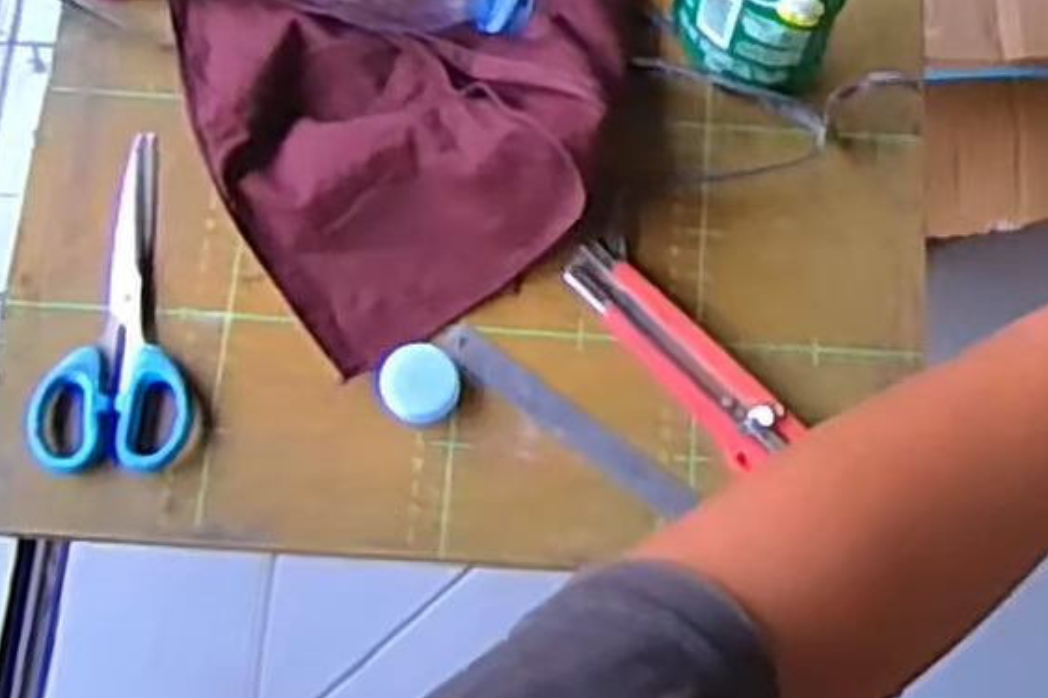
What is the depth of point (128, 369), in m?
0.57
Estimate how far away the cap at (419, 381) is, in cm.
56.4
